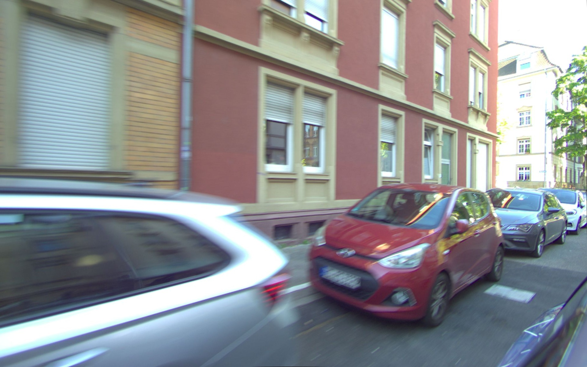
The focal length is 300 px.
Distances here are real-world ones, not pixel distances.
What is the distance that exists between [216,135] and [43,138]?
255 cm

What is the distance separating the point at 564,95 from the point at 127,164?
48917mm

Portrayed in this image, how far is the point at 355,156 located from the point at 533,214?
4.17 m

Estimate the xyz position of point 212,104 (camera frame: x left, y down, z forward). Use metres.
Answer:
(1.44, -1.35, 5.66)

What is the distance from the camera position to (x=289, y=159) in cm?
722

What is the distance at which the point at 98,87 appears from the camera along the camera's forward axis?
15.3 feet

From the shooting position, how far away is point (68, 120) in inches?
174

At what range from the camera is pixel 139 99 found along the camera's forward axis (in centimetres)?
486

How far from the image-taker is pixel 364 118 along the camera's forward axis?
867 centimetres

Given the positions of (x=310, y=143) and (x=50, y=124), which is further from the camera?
(x=310, y=143)

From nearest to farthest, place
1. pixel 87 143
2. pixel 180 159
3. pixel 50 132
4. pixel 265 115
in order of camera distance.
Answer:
1. pixel 50 132
2. pixel 87 143
3. pixel 180 159
4. pixel 265 115

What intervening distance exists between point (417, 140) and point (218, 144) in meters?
7.66

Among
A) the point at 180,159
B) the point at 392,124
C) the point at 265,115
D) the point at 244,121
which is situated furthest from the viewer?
the point at 392,124

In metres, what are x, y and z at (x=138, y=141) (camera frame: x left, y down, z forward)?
(2.41, -0.60, 4.86)

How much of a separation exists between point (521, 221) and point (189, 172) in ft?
22.8

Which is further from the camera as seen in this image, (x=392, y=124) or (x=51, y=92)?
(x=392, y=124)

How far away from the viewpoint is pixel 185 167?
5.25m

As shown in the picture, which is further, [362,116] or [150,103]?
[362,116]

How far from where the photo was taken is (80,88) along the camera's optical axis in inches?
177

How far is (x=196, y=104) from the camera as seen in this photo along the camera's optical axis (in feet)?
17.9

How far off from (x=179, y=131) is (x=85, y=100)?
138cm

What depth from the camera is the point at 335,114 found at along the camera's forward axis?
25.7 ft

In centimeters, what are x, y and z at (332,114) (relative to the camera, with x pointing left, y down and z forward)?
(-110, -162, 780)
